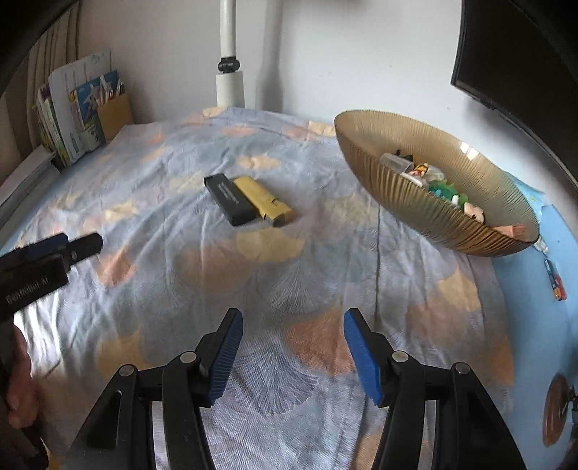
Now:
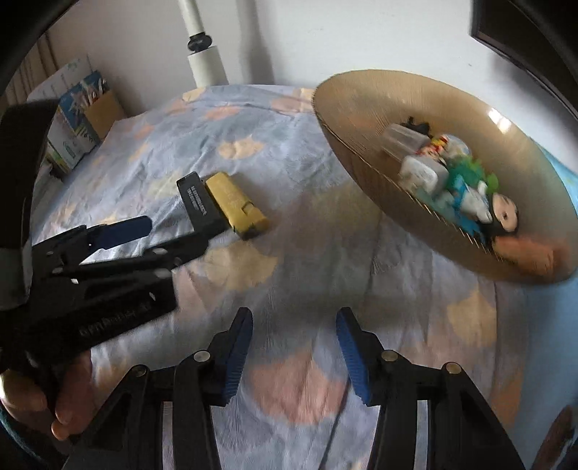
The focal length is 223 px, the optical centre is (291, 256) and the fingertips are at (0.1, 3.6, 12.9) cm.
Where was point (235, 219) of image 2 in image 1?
[266, 209]
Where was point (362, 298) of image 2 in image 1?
[375, 271]
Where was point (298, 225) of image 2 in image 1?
[318, 219]
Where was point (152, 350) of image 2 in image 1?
[175, 320]
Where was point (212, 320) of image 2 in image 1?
[247, 287]
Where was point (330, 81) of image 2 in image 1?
[342, 114]
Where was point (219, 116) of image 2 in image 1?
[237, 134]
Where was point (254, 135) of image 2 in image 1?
[269, 153]
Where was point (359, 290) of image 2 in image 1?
[371, 265]
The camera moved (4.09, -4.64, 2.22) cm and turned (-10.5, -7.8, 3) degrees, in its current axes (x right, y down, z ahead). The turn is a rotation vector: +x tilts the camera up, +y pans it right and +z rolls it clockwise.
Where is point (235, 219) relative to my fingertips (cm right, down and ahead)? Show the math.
Match in image 1: (266, 209)
Lens distortion: small
Without the rotation = (266, 209) rotated by (10.5, 7.8, -3) degrees = (292, 165)
Parallax in x = 292 - 235 = 57 px
Pixels from centre = 292 - 291 = 1 px
Depth = (focal length * move right - pixels from centre * move ahead) / parallax = (223 * 4.09 - 1 * 2.22) / 57 = (912.07 - 2.22) / 57 = 909.85 / 57 = 16.0 cm
Right of the camera: about -4.1 cm
Down from the camera: about -2.8 cm
From the fingertips = (right, down, depth) - fingertips = (-4.1, -2.8, 16.0) - (0.1, 3.6, 12.9) = (-4.2, -6.4, 3.1) cm
Between the fingers? no
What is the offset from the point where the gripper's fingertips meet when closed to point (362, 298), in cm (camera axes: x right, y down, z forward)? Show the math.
Match in image 1: (375, 271)
Lens distortion: small
Without the rotation = (375, 271) rotated by (10.5, 7.8, -3) degrees = (412, 224)
Parallax in y = 224 - 298 = -74 px
Pixels from centre = 224 - 256 = -32 px
Depth = (focal length * move down - pixels from centre * move ahead) / parallax = (223 * (-4.64) - (-32) * 2.22) / (-74) = (-1034.72 - (-71.04)) / (-74) = -963.68 / (-74) = 13.0 cm
Right of the camera: about 4.4 cm
Down from the camera: about 2.6 cm
From the fingertips = (right, down, depth) - fingertips = (4.4, 2.6, 13.0) - (0.1, 3.6, 12.9) = (4.3, -1.0, 0.1) cm
Between the fingers? maybe
